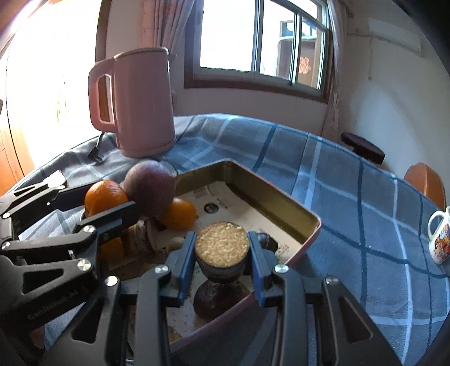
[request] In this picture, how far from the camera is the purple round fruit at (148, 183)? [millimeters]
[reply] Approximately 130 mm.
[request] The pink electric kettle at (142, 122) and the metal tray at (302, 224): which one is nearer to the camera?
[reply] The metal tray.
